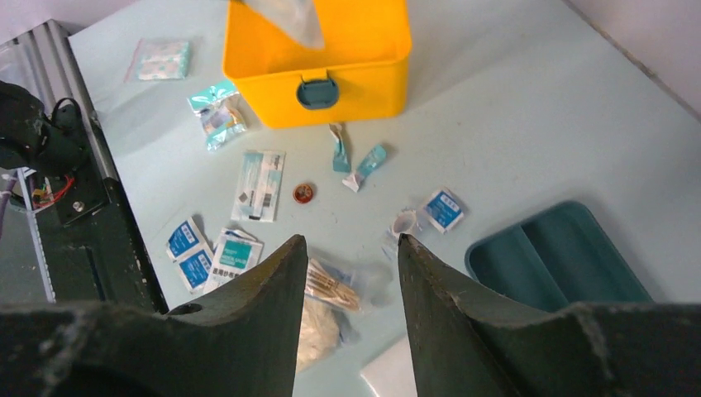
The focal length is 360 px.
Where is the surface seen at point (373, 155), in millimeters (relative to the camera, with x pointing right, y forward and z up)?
(26, 475, 59)

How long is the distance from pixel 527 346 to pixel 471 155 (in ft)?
1.479

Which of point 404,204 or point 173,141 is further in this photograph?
point 173,141

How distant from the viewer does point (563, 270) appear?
407mm

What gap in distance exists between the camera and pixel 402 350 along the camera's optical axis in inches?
15.38

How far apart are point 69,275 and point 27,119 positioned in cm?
20.6

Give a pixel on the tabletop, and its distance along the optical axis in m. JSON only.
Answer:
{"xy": [513, 124], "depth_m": 0.476}

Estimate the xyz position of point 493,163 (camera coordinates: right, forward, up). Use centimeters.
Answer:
(18.2, 46.2, 4.8)

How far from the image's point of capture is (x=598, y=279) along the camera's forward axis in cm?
40.0

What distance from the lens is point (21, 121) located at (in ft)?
1.409

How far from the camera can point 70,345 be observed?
0.032 meters

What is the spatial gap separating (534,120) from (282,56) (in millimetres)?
382

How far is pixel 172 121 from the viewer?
54.2cm

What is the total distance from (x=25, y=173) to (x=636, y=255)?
851 mm

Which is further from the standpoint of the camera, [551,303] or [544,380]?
[551,303]

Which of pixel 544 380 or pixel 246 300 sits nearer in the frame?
pixel 544 380

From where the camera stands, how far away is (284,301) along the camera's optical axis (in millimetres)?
101

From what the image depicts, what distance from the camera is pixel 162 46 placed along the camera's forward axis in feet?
1.928
